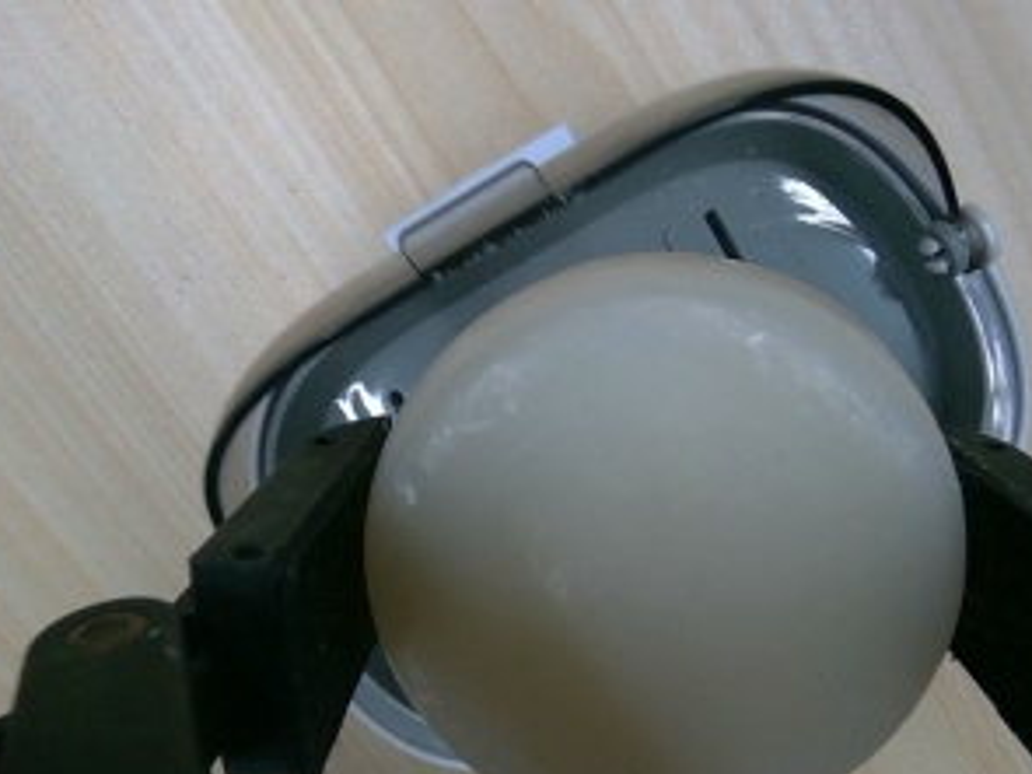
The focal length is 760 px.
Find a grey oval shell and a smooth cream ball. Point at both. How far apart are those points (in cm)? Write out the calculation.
Grey oval shell: at (816, 194), depth ~ 13.0 cm
Smooth cream ball: at (662, 541), depth ~ 7.5 cm
Offset in the image plane ~ 6.0 cm
Depth offset = 13.0 - 7.5 = 5.5 cm
Total distance = sqrt(offset in the image plane**2 + depth offset**2) = sqrt(6.0**2 + 5.5**2) = 8.1 cm
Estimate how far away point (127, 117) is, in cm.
14.9
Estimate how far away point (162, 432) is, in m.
0.166
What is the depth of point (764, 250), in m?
0.127
